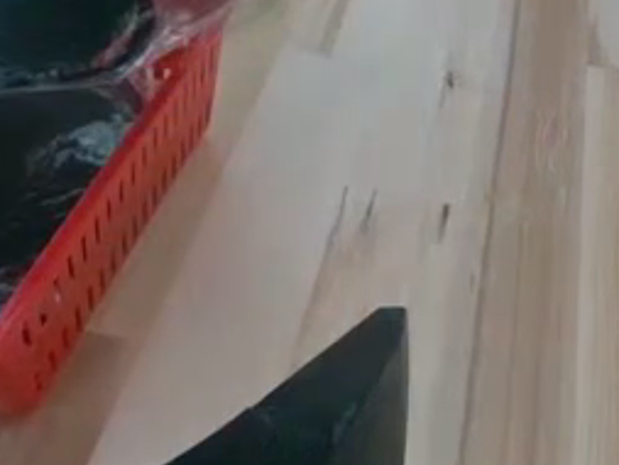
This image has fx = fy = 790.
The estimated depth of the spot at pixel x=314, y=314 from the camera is 25.7 cm.
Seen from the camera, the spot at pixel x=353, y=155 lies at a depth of 30.3 cm.
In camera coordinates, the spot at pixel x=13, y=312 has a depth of 19.3 cm.
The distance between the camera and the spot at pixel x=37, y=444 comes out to 23.3 cm.
